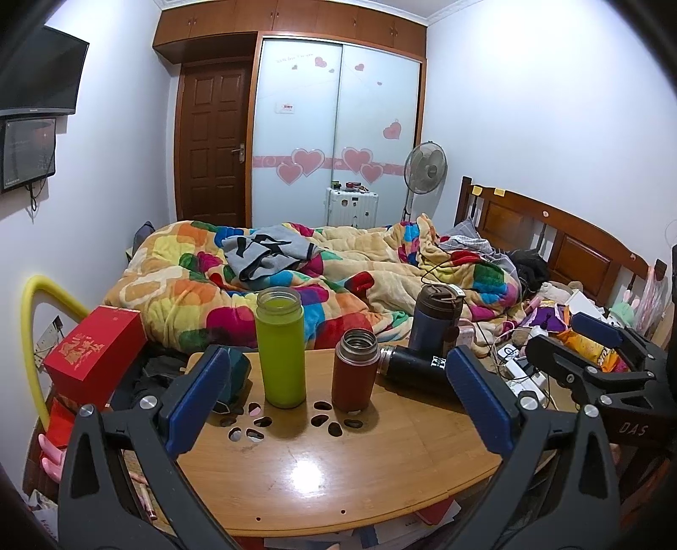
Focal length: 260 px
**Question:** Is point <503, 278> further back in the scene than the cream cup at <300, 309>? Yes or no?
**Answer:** not in the image

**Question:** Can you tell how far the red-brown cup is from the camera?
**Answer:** 317 millimetres

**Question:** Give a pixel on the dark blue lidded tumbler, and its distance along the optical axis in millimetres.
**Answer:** <434, 324>, 400 millimetres

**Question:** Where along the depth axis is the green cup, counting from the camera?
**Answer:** 304 millimetres

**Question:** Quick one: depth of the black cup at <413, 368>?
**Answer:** 384 millimetres

